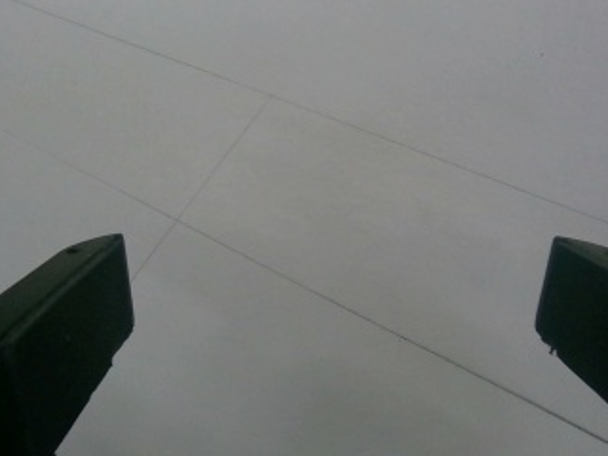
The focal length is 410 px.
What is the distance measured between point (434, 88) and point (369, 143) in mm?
53

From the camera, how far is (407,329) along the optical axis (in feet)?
0.583

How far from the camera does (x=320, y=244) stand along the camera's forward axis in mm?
197

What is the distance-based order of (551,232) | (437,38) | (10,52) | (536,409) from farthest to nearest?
1. (10,52)
2. (437,38)
3. (551,232)
4. (536,409)

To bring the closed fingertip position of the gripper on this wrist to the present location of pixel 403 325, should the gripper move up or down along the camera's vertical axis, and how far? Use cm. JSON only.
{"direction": "down", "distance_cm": 3.4}

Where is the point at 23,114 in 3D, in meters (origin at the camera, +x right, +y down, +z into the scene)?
(-0.172, -0.069, 0.247)

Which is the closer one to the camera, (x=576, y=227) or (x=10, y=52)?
(x=576, y=227)

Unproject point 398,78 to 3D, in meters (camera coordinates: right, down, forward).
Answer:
(0.054, -0.086, 0.240)

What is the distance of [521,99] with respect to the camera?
8.95 inches

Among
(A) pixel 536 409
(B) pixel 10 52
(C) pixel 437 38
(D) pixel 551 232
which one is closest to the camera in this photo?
(A) pixel 536 409

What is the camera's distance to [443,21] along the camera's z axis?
0.259 metres

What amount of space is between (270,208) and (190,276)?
5.1cm

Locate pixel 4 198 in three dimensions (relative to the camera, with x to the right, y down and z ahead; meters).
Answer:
(-0.164, -0.016, 0.220)

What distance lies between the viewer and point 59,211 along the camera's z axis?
0.702 feet

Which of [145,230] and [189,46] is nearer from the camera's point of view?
[145,230]

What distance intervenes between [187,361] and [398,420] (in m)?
0.091

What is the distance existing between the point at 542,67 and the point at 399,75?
0.262 feet

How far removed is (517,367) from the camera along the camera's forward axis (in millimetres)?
168

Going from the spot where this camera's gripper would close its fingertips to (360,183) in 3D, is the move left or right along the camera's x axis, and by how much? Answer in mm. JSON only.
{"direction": "right", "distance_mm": 22}

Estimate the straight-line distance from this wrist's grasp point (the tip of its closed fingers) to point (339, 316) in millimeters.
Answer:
76

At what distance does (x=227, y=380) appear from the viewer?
173 millimetres

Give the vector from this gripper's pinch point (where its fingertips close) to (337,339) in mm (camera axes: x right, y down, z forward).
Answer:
(8, 39, 65)

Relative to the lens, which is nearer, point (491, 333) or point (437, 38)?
point (491, 333)

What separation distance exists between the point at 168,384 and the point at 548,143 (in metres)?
0.218

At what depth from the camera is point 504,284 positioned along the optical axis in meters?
0.183

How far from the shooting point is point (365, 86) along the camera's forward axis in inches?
9.42

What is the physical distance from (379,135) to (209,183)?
0.094 meters
